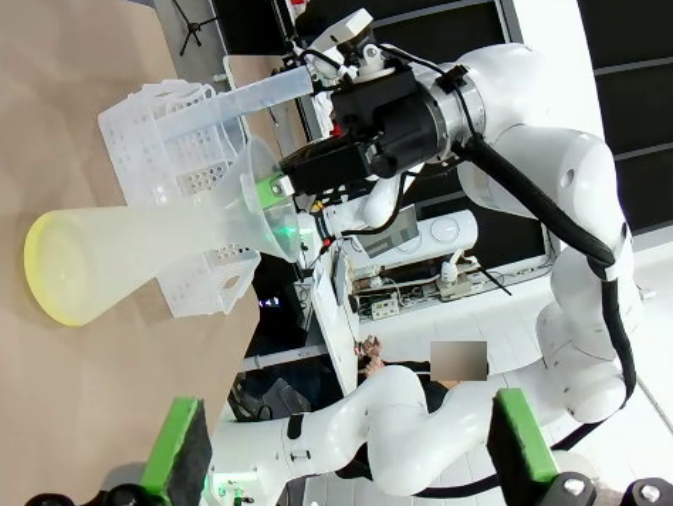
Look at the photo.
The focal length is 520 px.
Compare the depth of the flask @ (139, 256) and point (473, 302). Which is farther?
point (473, 302)
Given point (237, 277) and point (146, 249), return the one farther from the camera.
point (237, 277)
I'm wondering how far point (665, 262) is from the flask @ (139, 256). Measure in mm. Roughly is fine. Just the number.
5088
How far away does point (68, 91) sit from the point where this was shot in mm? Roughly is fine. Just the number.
489
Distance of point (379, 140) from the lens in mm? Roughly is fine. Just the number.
417
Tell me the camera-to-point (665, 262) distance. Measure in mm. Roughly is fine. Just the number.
4242
